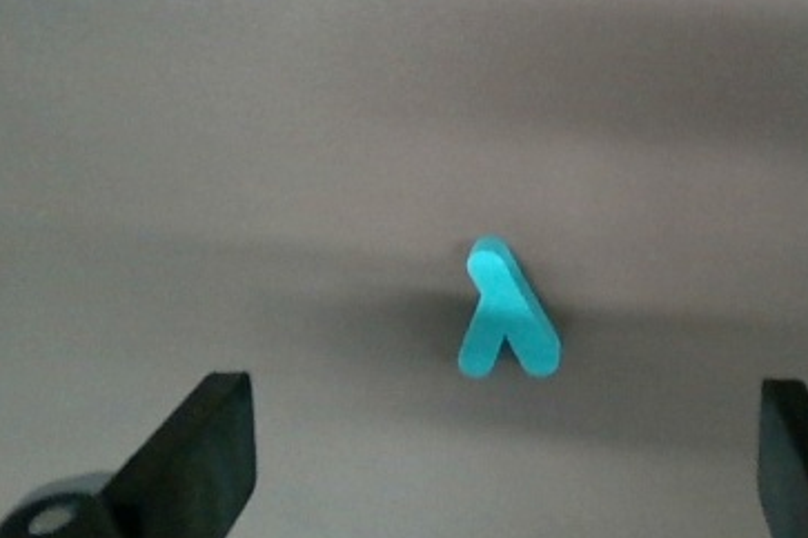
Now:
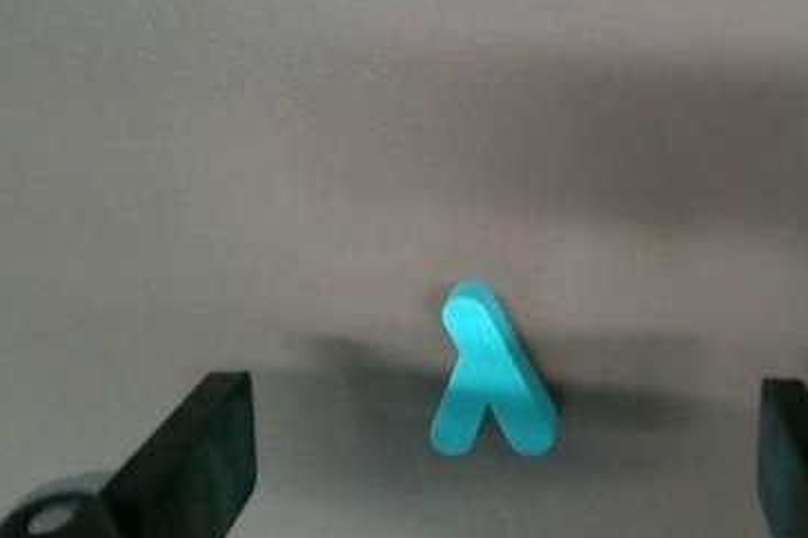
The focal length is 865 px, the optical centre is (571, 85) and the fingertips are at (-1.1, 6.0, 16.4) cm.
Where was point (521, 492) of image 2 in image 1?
[534, 396]
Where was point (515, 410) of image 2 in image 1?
[527, 339]
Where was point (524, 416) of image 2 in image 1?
[534, 344]
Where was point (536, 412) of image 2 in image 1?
[544, 340]
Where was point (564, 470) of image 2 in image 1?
[567, 384]
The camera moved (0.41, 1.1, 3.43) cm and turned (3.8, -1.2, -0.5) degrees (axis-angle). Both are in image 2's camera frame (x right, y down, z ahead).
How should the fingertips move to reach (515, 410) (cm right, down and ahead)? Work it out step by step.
Match in image 1: (527, 339)
Lens distortion: small
Corrected for the turn = (527, 339) rotated by (-3.8, 1.2, 0.5) degrees = (542, 402)
Disparity in x = 542 − 515 = 27 px
Pixels from centre = 542 − 571 = -29 px
Depth = (focal length × move right − pixels from centre × move ahead) ÷ disparity = (865 × 0.41 − (-29) × 3.43) ÷ 27 = (354.65 − (-99.47)) ÷ 27 = 454.12 ÷ 27 = 16.8 cm
Right of the camera = (x − centre x) × depth ÷ focal length = (515 − 571) × 16.8 ÷ 865 = -1.1 cm
Down from the camera = (y − centre y) × depth ÷ focal length = (410 − 85) × 16.8 ÷ 865 = 6.3 cm
Offset = (right, down, depth) − fingertips = (-1.1, 6.3, 16.8) − (-1.1, 6.0, 16.4) = (0.0, 0.3, 0.4) cm
If I closed now, would that point be between the fingertips? yes
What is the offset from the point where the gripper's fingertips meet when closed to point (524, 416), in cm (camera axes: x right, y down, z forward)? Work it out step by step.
Match in image 1: (534, 344)
Lens distortion: small
Corrected for the turn = (534, 344) rotated by (-3.8, 1.2, 0.5) degrees = (549, 407)
Disparity in x = 549 − 524 = 25 px
Pixels from centre = 549 − 571 = -22 px
Depth = (focal length × move right − pixels from centre × move ahead) ÷ disparity = (865 × 0.41 − (-22) × 3.43) ÷ 25 = (354.65 − (-75.46)) ÷ 25 = 430.11 ÷ 25 = 17.2 cm
Right of the camera = (x − centre x) × depth ÷ focal length = (524 − 571) × 17.2 ÷ 865 = -0.9 cm
Down from the camera = (y − centre y) × depth ÷ focal length = (416 − 85) × 17.2 ÷ 865 = 6.6 cm
Offset = (right, down, depth) − fingertips = (-0.9, 6.6, 17.2) − (-1.1, 6.0, 16.4) = (0.2, 0.6, 0.8) cm
If I closed now, would that point be between the fingertips? maybe
